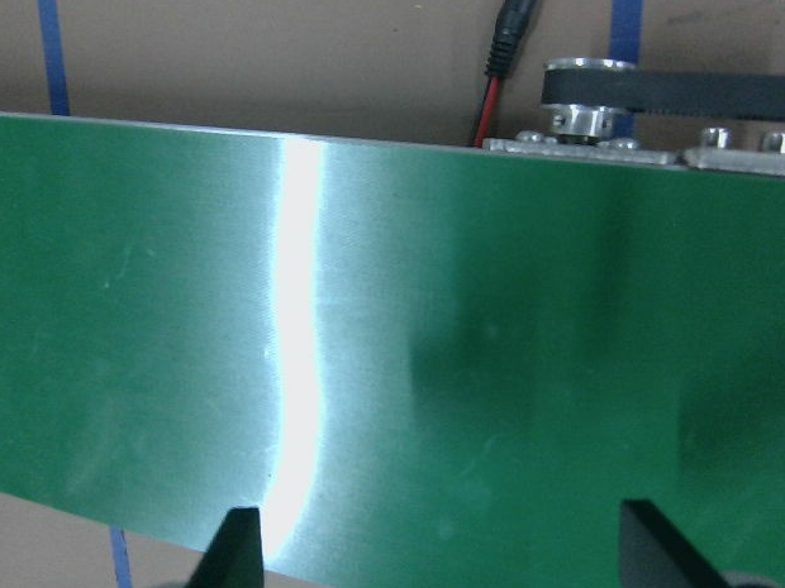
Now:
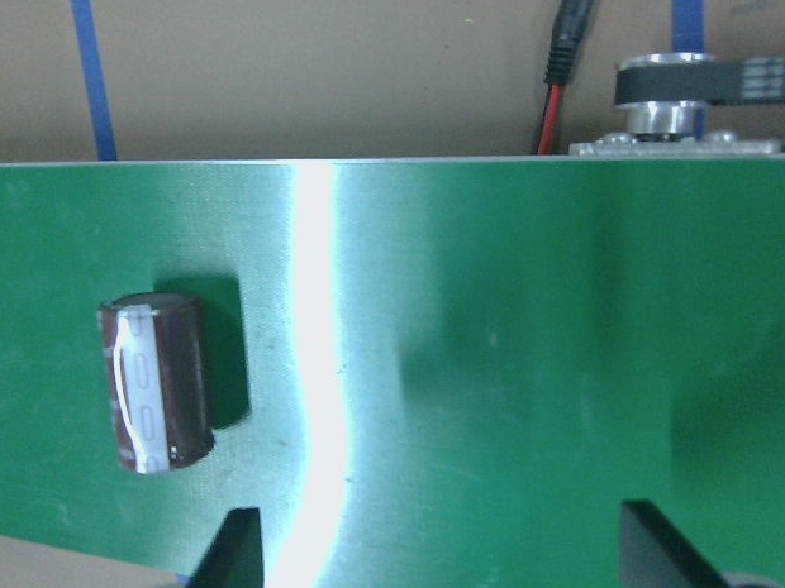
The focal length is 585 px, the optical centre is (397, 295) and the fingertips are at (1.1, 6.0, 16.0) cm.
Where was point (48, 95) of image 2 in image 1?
[5, 42]
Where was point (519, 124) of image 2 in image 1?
[459, 114]
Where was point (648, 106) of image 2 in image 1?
[571, 108]
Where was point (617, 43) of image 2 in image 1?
[557, 42]
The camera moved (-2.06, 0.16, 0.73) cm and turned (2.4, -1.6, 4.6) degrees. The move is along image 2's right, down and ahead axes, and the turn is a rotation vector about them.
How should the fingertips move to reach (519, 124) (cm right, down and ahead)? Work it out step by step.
Match in image 1: (459, 114)
Lens distortion: small
Corrected for the turn = (459, 114) rotated by (-2.4, 1.6, -4.6) degrees = (461, 135)
Parallax in x = 461 - 519 = -58 px
Pixels from centre = 461 - 397 = 64 px
Depth = (focal length · move right - pixels from centre · move ahead) / parallax = (585 · (-2.06) - 64 · 0.73) / (-58) = (-1205.1 - 46.72) / (-58) = -1251.82 / (-58) = 21.6 cm
Right of the camera = (x - centre x) · depth / focal length = (519 - 397) · 21.6 / 585 = 4.5 cm
Down from the camera = (y - centre y) · depth / focal length = (124 - 295) · 21.6 / 585 = -6.3 cm
From the fingertips = (right, down, depth) - fingertips = (4.5, -6.3, 21.6) - (1.1, 6.0, 16.0) = (3.4, -12.3, 5.6) cm
Is that point where the fingertips would close? no
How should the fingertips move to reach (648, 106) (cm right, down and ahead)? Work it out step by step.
Match in image 1: (571, 108)
Lens distortion: small
Corrected for the turn = (571, 108) rotated by (-2.4, 1.6, -4.6) degrees = (572, 119)
Parallax in x = 572 - 648 = -76 px
Pixels from centre = 572 - 397 = 175 px
Depth = (focal length · move right - pixels from centre · move ahead) / parallax = (585 · (-2.06) - 175 · 0.73) / (-76) = (-1205.1 - 127.75) / (-76) = -1332.85 / (-76) = 17.5 cm
Right of the camera = (x - centre x) · depth / focal length = (648 - 397) · 17.5 / 585 = 7.5 cm
Down from the camera = (y - centre y) · depth / focal length = (106 - 295) · 17.5 / 585 = -5.7 cm
From the fingertips = (right, down, depth) - fingertips = (7.5, -5.7, 17.5) - (1.1, 6.0, 16.0) = (6.4, -11.7, 1.5) cm
Is that point where the fingertips would close? no
